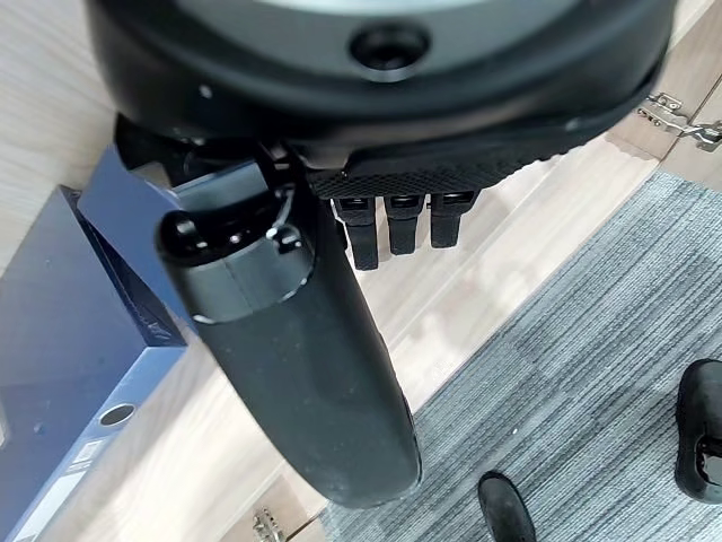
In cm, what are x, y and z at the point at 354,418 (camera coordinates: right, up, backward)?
(-0.1, -3.1, -7.8)

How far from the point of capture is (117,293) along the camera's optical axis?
0.834 feet

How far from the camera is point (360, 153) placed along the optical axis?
5.6 cm

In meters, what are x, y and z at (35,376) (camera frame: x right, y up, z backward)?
(-0.270, -0.079, -0.282)

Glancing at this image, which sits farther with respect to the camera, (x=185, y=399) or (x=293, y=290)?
(x=185, y=399)

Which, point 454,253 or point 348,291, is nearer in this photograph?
point 348,291

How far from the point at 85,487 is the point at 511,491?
0.674 meters

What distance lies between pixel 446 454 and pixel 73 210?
730mm

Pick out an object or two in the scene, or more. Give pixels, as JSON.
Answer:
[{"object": "dark blue ring-binder folder", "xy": [56, 339]}]

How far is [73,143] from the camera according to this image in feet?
0.887

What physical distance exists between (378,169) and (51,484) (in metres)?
0.360

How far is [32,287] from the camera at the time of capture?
0.999ft

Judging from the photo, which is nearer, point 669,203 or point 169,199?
point 169,199

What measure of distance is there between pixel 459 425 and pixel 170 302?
2.137ft

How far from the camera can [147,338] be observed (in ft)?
0.769

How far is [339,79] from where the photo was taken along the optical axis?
1.71 inches

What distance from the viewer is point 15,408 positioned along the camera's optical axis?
0.289 m

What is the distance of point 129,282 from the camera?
0.261 meters
